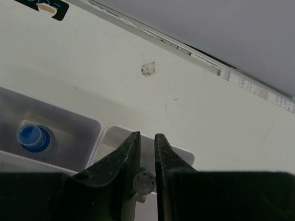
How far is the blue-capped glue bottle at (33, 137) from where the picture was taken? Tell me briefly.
I'd say 17.1 cm.
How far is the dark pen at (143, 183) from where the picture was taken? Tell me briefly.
I'd say 10.4 cm.
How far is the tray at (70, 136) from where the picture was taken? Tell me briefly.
I'd say 29.8 cm.
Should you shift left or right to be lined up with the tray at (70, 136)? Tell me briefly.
Going by the photo, left.
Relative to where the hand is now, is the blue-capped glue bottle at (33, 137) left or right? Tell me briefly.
The answer is left.
